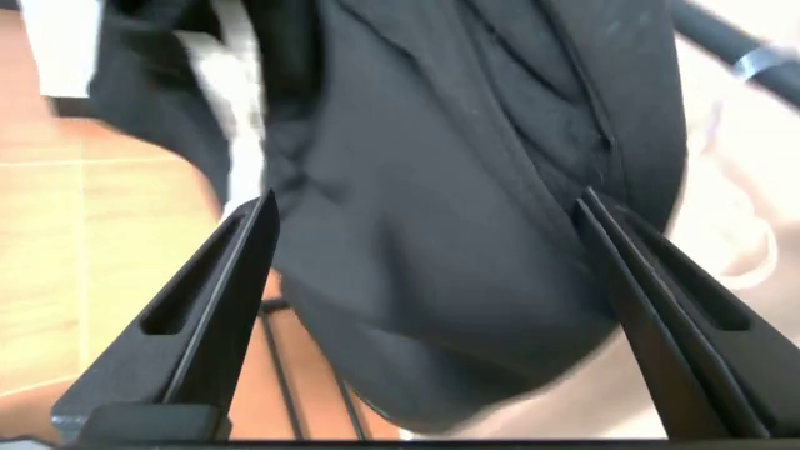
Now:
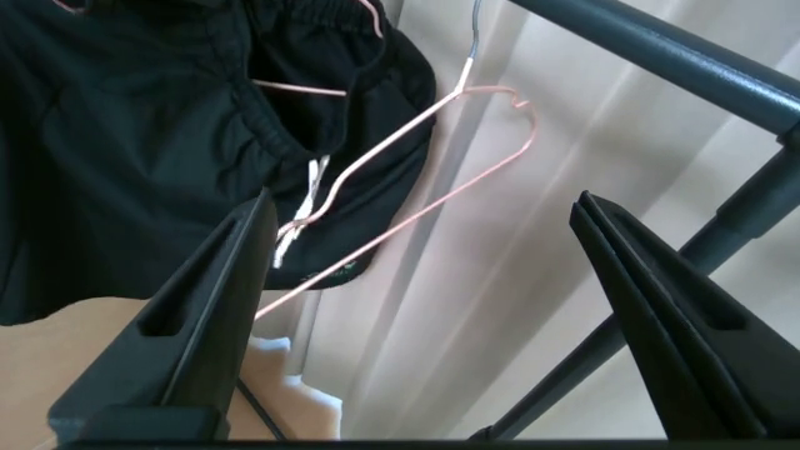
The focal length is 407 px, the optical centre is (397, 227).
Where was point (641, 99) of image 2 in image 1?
out of view
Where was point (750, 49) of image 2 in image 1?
out of view
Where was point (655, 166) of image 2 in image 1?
out of view
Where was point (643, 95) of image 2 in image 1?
out of view
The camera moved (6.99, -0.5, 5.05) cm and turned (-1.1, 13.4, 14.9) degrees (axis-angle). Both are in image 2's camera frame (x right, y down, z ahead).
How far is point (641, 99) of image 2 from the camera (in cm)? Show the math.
Same point in image 1: out of view, so can't triangulate
Depth ≈ 44.5 cm
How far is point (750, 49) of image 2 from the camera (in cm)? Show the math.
Same point in image 1: out of view, so can't triangulate
Depth ≈ 36.5 cm
